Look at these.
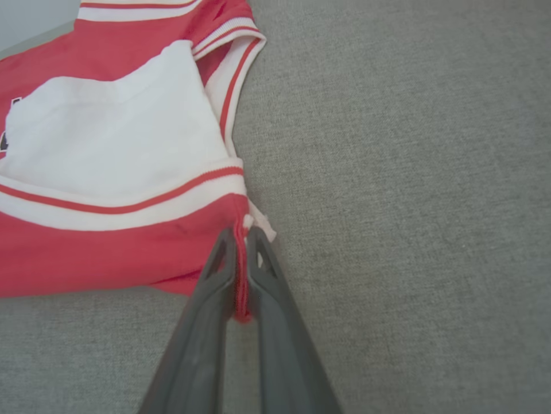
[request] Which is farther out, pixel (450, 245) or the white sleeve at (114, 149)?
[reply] the white sleeve at (114, 149)
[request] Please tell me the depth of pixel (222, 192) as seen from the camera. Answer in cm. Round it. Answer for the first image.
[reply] 11 cm
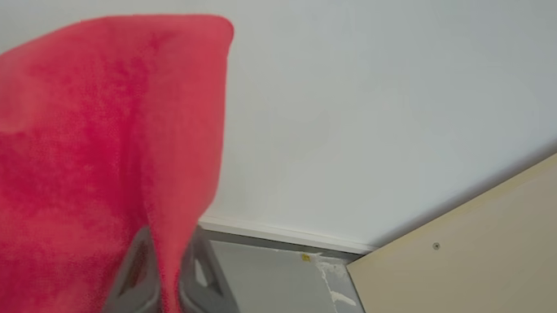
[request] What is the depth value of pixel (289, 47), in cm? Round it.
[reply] 45 cm
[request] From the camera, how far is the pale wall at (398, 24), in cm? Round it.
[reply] 47 cm
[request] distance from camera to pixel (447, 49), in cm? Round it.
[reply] 51 cm
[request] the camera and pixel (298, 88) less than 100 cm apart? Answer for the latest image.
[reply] yes
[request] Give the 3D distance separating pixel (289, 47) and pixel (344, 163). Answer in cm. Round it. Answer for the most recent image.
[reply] 22 cm
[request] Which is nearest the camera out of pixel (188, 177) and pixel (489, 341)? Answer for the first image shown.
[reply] pixel (489, 341)
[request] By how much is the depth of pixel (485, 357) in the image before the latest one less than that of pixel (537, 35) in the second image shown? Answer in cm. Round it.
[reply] 42 cm
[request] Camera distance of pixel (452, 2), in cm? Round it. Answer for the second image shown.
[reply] 47 cm
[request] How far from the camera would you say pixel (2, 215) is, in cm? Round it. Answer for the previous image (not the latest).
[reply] 14 cm
